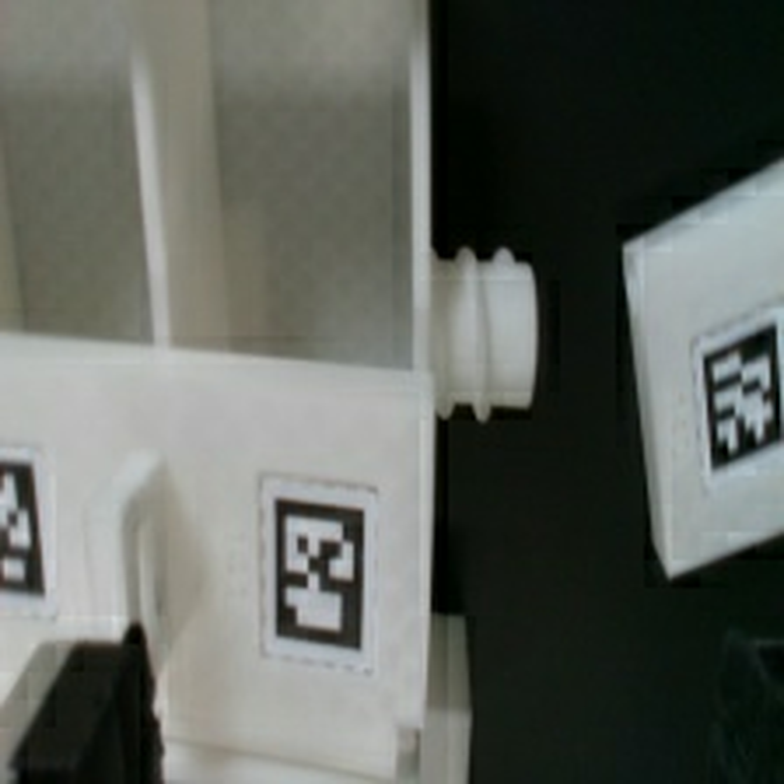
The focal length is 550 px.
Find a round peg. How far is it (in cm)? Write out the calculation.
Pixel: (491, 327)
Edges: (432, 334), (537, 334)
Span in the image = 537 - 432 = 105 px
Physical span ≈ 2.5 cm
Distance = focal length · physical span / span in the image = 550 · 2.5 / 105 = 13.1 cm
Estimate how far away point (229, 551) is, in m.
0.125
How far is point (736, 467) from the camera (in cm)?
16.0
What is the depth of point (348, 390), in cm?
11.7
